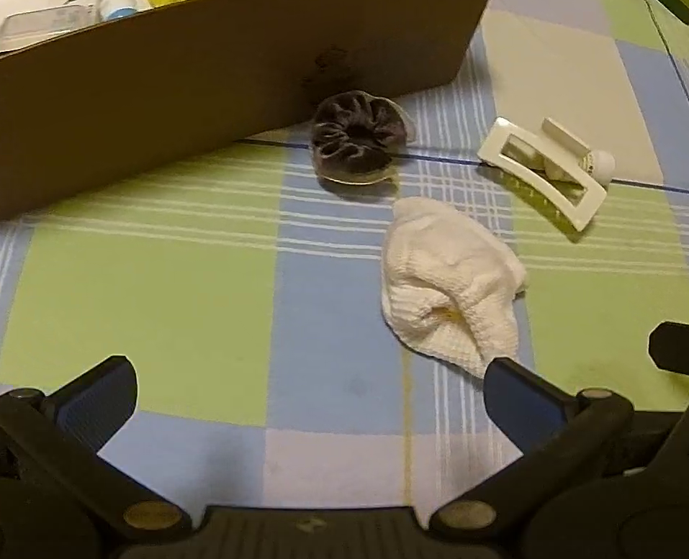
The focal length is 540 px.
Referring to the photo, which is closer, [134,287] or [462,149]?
[134,287]

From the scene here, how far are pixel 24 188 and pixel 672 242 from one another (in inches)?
15.82

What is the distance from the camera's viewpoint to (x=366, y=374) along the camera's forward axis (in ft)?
0.87

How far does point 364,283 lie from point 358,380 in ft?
0.17

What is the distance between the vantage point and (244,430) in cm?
24.4

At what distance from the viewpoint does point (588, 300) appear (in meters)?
0.30

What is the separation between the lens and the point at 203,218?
284 mm

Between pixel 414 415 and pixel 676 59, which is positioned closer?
pixel 414 415

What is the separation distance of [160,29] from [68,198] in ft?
0.40

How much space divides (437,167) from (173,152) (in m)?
0.15

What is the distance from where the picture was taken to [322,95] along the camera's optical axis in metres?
0.30

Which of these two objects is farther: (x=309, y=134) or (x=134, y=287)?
(x=309, y=134)

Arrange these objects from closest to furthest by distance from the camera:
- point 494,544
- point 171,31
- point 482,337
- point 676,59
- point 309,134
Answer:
1. point 494,544
2. point 171,31
3. point 482,337
4. point 309,134
5. point 676,59

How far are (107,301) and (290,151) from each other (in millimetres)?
134

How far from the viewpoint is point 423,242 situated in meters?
0.27

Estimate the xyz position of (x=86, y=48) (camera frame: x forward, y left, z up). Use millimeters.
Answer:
(192, 105, 94)

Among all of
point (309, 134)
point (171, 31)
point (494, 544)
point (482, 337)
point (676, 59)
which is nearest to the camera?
point (494, 544)

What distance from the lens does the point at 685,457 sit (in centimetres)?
7.0

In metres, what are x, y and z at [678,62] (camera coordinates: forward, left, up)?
(0.431, -0.328, 0.207)

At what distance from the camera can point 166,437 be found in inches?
9.27

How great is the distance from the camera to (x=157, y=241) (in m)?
0.27

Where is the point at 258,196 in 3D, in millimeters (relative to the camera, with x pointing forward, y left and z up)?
(295, 47, 45)

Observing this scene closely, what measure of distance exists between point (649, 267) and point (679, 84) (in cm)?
22.7
